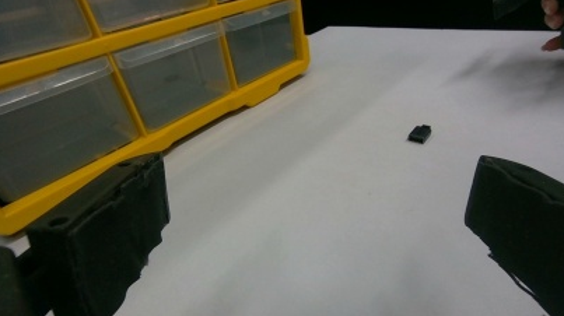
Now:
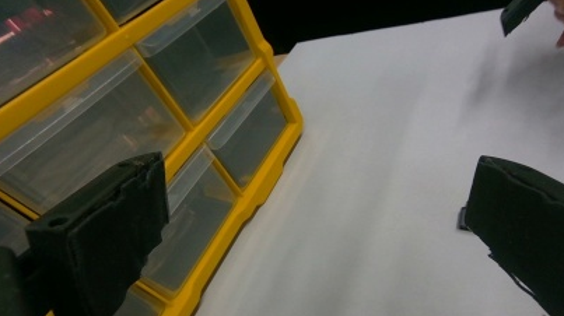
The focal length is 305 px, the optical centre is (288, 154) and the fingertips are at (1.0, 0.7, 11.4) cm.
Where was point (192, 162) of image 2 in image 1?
[204, 27]
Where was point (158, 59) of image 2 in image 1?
out of view
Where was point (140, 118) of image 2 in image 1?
out of view
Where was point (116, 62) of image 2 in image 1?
out of view
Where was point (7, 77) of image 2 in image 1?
out of view
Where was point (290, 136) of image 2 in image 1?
[294, 67]
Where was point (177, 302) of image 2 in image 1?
[150, 136]
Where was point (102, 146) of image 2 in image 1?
out of view
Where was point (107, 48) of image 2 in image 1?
out of view
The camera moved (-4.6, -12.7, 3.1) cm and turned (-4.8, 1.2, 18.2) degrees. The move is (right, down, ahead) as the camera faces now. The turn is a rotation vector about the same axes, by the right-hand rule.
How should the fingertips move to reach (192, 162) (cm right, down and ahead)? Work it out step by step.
In image 1: (204, 27)
Lens distortion: small
With the camera's turn undone = (204, 27) rotated by (4.8, -1.2, -18.2) degrees = (153, 31)
Disparity in y = 31 − 162 = -131 px
Pixels from centre = 31 − 154 = -123 px
Depth = (focal length × move down − pixels from centre × move ahead) / disparity = (305 × (-12.7) − (-123) × 3.1) / (-131) = (-3873.5 − (-381.3)) / (-131) = -3492.2 / (-131) = 26.7 cm
Right of the camera = (x − centre x) × depth / focal length = (192 − 288) × 26.7 / 305 = -8.4 cm
Down from the camera = (y − centre y) × depth / focal length = (162 − 154) × 26.7 / 305 = 0.7 cm
Offset = (right, down, depth) − fingertips = (-8.4, 0.7, 26.7) − (1.0, 0.7, 11.4) = (-9.4, 0.0, 15.3) cm
Between the fingers? no
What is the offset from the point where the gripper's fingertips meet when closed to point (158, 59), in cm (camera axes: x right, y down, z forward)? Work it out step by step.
In image 1: out of view, so can't triangulate
Depth by eye ≈ 23.9 cm
Right of the camera = (x − centre x) × depth / focal length = (158 − 288) × 23.9 / 305 = -10.2 cm
Down from the camera = (y − centre y) × depth / focal length = (59 − 154) × 23.9 / 305 = -7.4 cm
Offset = (right, down, depth) − fingertips = (-10.2, -7.4, 23.9) − (1.0, 0.7, 11.4) = (-11.2, -8.1, 12.5) cm
Between the fingers? no
